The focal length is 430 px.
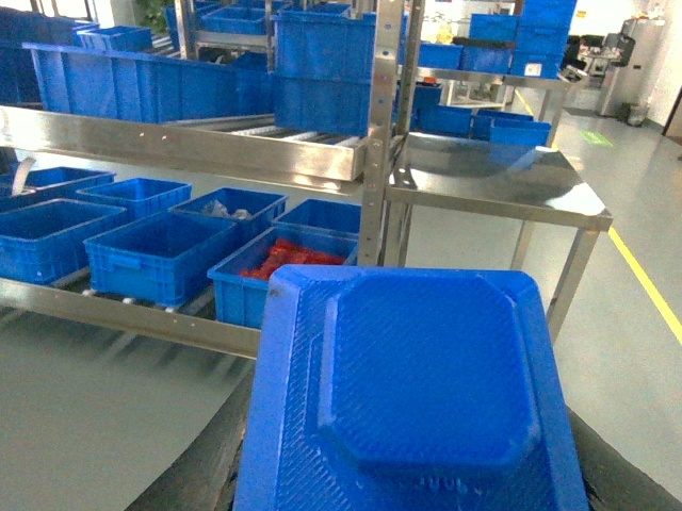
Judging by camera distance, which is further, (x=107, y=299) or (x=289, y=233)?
(x=289, y=233)

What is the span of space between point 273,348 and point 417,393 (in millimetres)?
23

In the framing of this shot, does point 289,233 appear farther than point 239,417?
Yes

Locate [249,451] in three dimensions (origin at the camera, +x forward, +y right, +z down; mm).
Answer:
(64, -15, 28)

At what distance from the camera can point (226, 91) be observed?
1.353 meters

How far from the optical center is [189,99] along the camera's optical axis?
45.79 inches

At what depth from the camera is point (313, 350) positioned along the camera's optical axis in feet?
0.218

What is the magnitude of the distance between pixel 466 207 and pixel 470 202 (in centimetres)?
1.4

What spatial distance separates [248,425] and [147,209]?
2022 mm

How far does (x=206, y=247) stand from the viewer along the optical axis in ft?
4.630

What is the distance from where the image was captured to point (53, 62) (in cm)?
104.8

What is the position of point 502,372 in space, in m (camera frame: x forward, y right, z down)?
(0.065, 0.023, 0.016)

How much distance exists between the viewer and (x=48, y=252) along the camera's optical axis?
1344 mm

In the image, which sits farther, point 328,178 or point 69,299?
point 69,299

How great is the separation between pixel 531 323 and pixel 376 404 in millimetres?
28

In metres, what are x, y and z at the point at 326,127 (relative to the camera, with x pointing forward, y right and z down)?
(1.377, -0.078, -0.444)

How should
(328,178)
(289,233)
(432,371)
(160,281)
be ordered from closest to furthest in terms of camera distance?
(432,371)
(328,178)
(160,281)
(289,233)

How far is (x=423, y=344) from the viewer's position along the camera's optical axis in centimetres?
6.6

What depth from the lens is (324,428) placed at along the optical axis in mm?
63

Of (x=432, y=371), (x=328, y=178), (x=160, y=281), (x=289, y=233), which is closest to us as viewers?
(x=432, y=371)

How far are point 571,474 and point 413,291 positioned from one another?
0.035 metres

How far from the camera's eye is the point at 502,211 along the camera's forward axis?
105.5 centimetres

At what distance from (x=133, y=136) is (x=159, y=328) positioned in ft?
1.908
